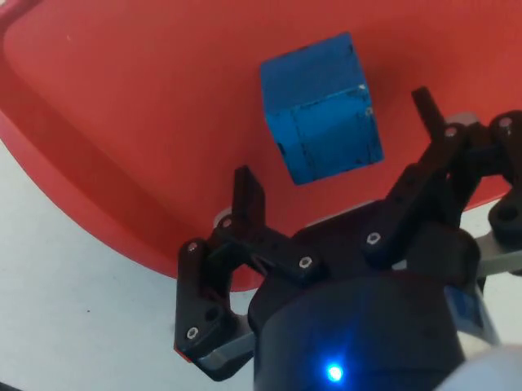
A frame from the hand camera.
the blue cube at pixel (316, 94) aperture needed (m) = 0.047
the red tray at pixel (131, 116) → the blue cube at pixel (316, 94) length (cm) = 11.9
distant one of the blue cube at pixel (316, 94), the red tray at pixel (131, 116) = red tray
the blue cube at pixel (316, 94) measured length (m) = 0.067
